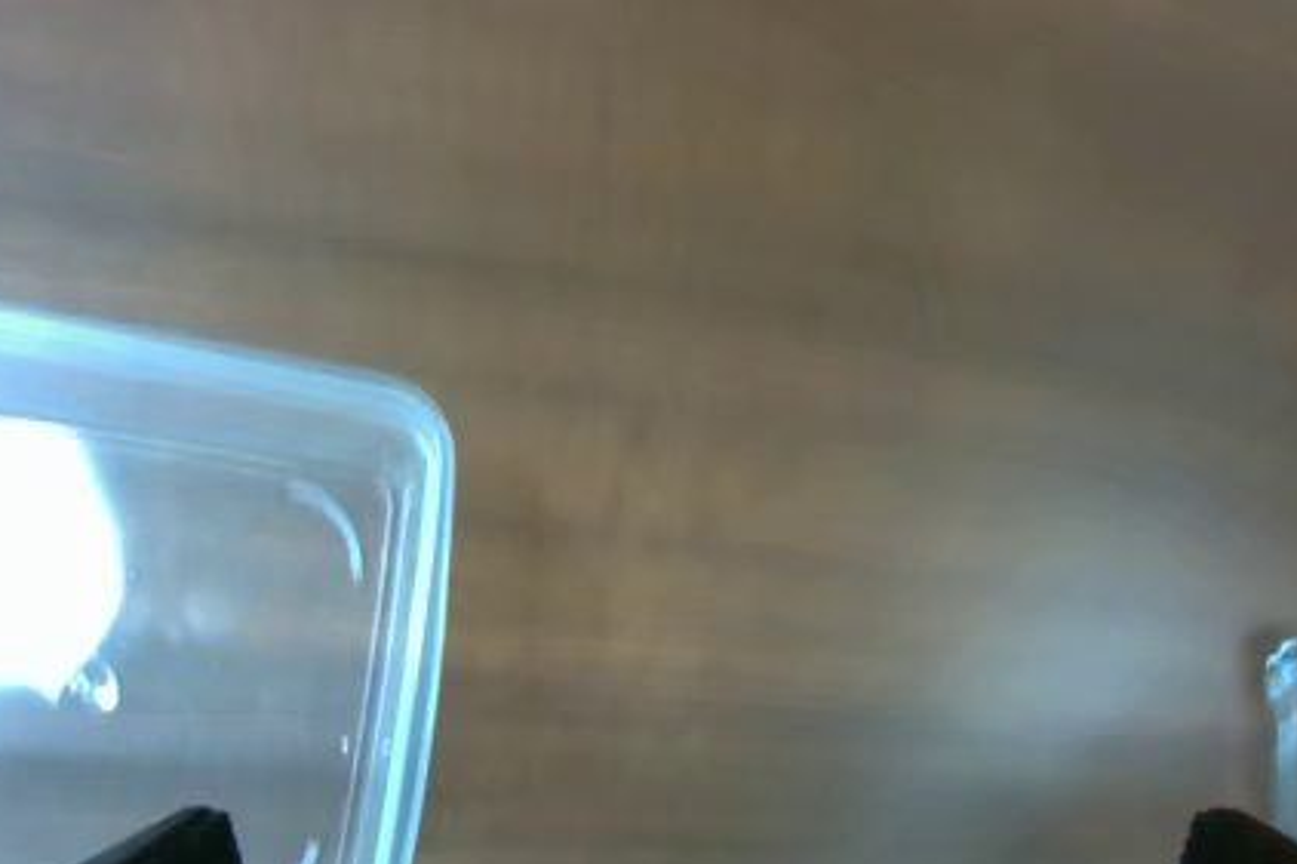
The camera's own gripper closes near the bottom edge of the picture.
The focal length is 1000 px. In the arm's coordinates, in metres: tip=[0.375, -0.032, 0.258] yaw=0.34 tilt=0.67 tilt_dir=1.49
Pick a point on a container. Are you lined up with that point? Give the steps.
Container: at (90, 530)
Spot straight below the gripper: (472, 706)
Offset right in the image: about -0.125 m
Offset up in the image: about 0.058 m
Image right, in the arm's axes = (cos(yaw), sin(yaw)) = (cos(0.34), sin(0.34)) = (0.943, 0.333)
Image up, in the arm's axes = (-sin(yaw), cos(yaw)) = (-0.333, 0.943)
Move = offset right * image right + offset up * image up = -0.125 * (0.943, 0.333) + 0.058 * (-0.333, 0.943) = (-0.137, 0.013) m
Target = tip + move = (0.375, -0.032) + (-0.137, 0.013) = (0.238, -0.019) m
Length of the move = sqrt((-0.137)^2 + 0.013^2) = 0.138 m
Lined up (within 0.02 m)? 0.138 >= 0.02, so no
